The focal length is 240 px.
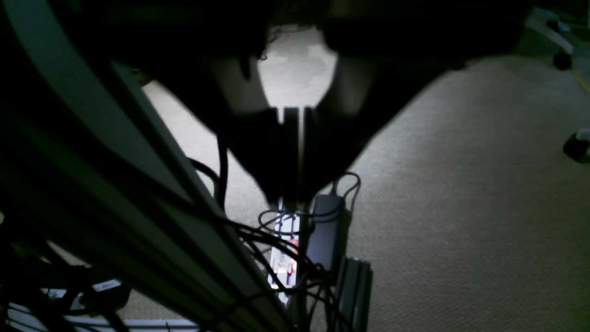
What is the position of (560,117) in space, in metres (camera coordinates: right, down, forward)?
(0.871, -0.158, 0.791)

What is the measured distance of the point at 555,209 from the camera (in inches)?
23.83

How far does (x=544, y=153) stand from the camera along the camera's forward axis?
0.719 meters

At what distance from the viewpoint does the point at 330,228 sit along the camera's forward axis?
62.1cm

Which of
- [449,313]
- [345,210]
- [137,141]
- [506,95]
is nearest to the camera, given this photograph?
[137,141]

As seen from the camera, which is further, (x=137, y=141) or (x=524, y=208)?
(x=524, y=208)

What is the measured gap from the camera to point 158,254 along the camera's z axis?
0.145 m

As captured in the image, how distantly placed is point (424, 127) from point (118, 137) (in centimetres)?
91.3

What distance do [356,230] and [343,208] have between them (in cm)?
6.8

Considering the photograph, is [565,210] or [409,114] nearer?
[565,210]

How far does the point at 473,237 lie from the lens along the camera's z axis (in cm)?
58.9

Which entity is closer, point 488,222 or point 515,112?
point 488,222

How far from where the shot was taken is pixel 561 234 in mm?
566

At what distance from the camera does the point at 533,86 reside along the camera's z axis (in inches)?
35.76

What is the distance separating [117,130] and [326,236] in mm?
559

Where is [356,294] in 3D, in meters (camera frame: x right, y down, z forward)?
(0.131, 0.277, 0.525)

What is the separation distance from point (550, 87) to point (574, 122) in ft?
0.614

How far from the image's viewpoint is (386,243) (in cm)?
60.2

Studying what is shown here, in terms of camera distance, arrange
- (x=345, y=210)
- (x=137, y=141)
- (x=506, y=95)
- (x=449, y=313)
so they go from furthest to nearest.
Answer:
(x=506, y=95) > (x=345, y=210) > (x=449, y=313) > (x=137, y=141)

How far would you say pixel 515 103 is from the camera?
864mm

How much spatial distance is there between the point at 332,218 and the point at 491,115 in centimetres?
67.8

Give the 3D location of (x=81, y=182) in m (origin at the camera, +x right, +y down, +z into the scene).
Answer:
(-0.086, 0.007, 0.100)

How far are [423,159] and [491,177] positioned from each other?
164 millimetres
